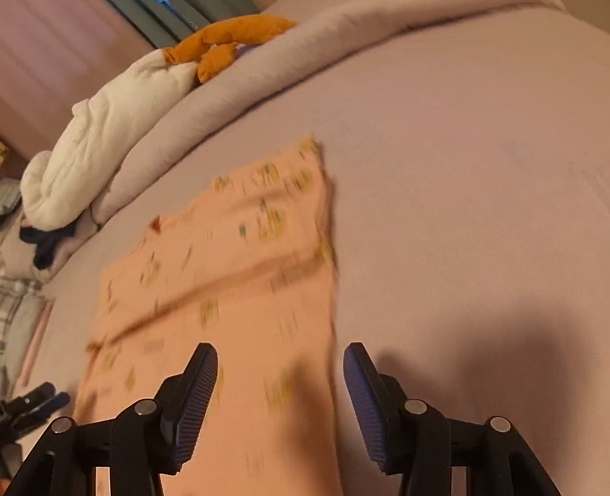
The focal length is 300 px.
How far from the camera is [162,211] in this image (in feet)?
1.357

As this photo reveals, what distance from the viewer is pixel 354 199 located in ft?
0.720

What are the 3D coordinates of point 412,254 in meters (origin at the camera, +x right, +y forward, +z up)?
(0.064, 0.172, -0.003)

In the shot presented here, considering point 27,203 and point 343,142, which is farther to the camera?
point 27,203

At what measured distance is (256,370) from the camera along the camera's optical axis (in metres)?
0.177

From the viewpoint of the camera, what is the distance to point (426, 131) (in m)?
0.219

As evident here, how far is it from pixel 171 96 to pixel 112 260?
354 mm

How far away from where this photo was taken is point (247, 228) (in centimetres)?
26.6

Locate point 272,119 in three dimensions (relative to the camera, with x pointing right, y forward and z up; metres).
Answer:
(-0.042, 0.385, 0.176)

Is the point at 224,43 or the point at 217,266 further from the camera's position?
the point at 224,43

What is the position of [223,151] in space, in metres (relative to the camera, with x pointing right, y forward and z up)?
(-0.114, 0.408, 0.140)

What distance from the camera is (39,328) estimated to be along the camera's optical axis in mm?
500

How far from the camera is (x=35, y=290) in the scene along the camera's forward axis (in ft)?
2.432

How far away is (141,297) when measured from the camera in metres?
0.304

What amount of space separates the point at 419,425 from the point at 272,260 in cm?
17.3

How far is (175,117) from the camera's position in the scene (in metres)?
0.468

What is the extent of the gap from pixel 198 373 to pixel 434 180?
7.21 inches

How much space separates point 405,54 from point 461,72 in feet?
0.345

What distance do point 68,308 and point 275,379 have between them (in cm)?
56.0

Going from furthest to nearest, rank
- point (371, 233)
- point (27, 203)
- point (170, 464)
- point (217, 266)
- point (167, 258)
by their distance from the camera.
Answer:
point (27, 203) > point (167, 258) > point (217, 266) > point (371, 233) > point (170, 464)

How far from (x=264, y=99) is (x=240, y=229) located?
11.35 inches

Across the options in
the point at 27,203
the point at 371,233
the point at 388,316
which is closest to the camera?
the point at 388,316

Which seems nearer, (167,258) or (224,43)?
(167,258)
